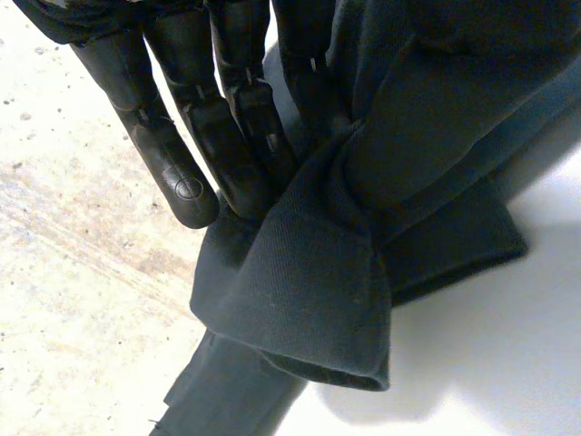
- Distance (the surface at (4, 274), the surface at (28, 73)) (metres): 0.276
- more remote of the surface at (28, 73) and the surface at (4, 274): surface at (28, 73)
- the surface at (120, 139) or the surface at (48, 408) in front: surface at (48, 408)
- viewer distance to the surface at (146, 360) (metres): 0.459
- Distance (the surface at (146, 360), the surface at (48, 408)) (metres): 0.111
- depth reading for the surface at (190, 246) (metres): 0.517
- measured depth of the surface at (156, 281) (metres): 0.488
